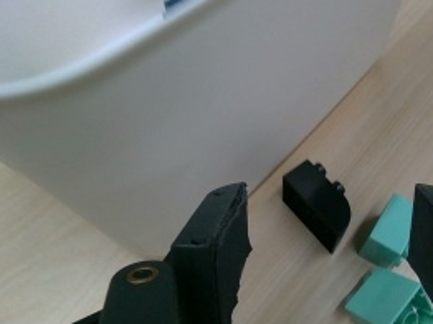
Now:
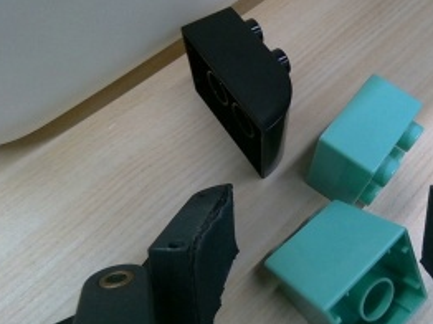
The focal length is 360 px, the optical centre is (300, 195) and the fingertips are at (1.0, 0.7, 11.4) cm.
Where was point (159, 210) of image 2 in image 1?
[274, 280]
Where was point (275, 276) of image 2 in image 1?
[349, 312]
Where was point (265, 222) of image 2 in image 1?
[337, 282]
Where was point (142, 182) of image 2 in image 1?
[261, 264]
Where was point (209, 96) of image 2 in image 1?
[295, 208]
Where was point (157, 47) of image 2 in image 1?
[260, 179]
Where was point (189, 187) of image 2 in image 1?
[288, 264]
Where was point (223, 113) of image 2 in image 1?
[305, 217]
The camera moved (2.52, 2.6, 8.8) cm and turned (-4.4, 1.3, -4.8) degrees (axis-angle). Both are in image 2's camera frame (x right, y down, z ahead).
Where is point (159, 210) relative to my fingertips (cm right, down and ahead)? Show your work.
Match in image 1: (274, 280)
Lens distortion: small
Corrected for the turn = (274, 280) rotated by (4.4, -1.3, 4.8) degrees = (260, 249)
Shift in x = 260 - 159 = 101 px
Pixels from centre = 260 - 300 = -40 px
Depth = (focal length * move right - pixels from centre * move ahead) / shift = (360 * 2.52 - (-40) * 8.8) / 101 = (907.2 - (-352)) / 101 = 1259.2 / 101 = 12.5 cm
Right of the camera = (x - centre x) * depth / focal length = (159 - 300) * 12.5 / 360 = -4.9 cm
Down from the camera = (y - centre y) * depth / focal length = (210 - 195) * 12.5 / 360 = 0.5 cm
Offset = (right, down, depth) - fingertips = (-4.9, 0.5, 12.5) - (1.0, 0.7, 11.4) = (-5.9, -0.2, 1.1) cm
Between the fingers? no
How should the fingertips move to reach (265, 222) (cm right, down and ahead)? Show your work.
Match in image 1: (337, 282)
Lens distortion: small
Corrected for the turn = (337, 282) rotated by (4.4, -1.3, 4.8) degrees = (322, 256)
Shift in x = 322 - 265 = 57 px
Pixels from centre = 322 - 300 = 22 px
Depth = (focal length * move right - pixels from centre * move ahead) / shift = (360 * 2.52 - 22 * 8.8) / 57 = (907.2 - 193.6) / 57 = 713.6 / 57 = 12.5 cm
Right of the camera = (x - centre x) * depth / focal length = (265 - 300) * 12.5 / 360 = -1.2 cm
Down from the camera = (y - centre y) * depth / focal length = (222 - 195) * 12.5 / 360 = 0.9 cm
Offset = (right, down, depth) - fingertips = (-1.2, 0.9, 12.5) - (1.0, 0.7, 11.4) = (-2.2, 0.2, 1.1) cm
Between the fingers? maybe
